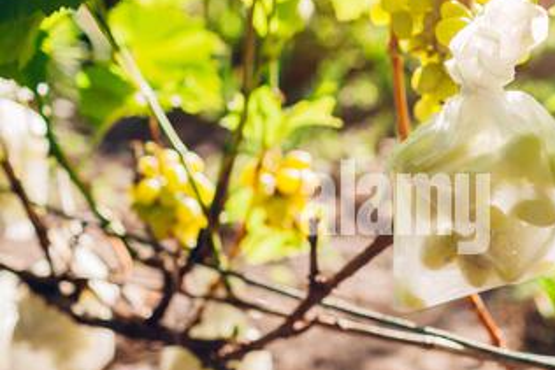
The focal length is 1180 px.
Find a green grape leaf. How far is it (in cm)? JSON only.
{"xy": [172, 55], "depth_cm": 130.5}
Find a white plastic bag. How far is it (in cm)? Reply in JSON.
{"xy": [492, 165], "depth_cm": 91.5}
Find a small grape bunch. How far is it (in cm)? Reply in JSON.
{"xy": [422, 23], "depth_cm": 105.0}
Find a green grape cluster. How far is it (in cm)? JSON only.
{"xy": [517, 216], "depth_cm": 92.7}
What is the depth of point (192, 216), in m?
1.301
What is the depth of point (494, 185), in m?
0.916
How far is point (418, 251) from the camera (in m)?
0.954
